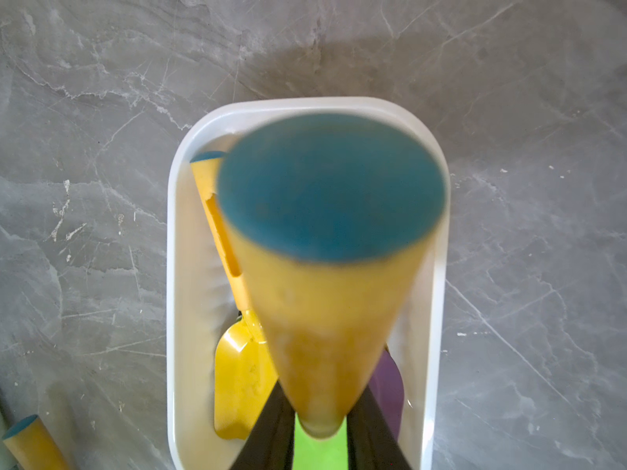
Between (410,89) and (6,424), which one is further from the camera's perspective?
(6,424)

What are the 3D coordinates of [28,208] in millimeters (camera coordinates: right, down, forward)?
(-298, -26, 279)

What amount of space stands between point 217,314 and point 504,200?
228mm

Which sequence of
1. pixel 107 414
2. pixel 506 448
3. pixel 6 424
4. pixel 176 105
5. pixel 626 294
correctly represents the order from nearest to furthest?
pixel 626 294
pixel 506 448
pixel 176 105
pixel 107 414
pixel 6 424

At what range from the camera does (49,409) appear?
290 mm

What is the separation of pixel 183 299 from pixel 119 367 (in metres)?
0.16

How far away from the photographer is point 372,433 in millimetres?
66

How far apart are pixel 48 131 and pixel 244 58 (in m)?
0.22

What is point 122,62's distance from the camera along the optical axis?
0.25 meters

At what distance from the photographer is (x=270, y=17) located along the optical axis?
0.706 ft

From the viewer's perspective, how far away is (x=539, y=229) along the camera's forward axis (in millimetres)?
183

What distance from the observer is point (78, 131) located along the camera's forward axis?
26.0cm

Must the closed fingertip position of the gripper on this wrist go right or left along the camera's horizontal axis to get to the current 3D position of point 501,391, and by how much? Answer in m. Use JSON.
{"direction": "right", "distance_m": 0.137}

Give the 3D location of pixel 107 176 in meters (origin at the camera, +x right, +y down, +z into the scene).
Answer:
(-0.199, -0.052, 0.256)

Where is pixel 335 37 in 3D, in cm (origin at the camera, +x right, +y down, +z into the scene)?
(1.7, -14.3, 20.6)

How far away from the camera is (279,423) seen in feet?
0.23

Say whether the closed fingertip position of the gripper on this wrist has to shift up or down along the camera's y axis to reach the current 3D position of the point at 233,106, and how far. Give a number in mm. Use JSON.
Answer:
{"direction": "up", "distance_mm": 122}

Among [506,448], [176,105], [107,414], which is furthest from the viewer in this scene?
[107,414]

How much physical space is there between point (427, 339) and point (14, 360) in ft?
1.41

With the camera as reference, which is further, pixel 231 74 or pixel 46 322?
pixel 46 322

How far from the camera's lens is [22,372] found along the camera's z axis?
0.29 meters

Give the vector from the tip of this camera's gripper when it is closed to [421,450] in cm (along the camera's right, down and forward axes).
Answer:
(5.7, 5.8, 4.8)

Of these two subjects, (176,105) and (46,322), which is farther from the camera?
(46,322)

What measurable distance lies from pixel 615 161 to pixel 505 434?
0.635 feet

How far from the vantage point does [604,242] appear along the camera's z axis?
0.577ft

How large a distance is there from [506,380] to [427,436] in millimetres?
95

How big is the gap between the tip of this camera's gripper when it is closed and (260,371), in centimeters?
12.9
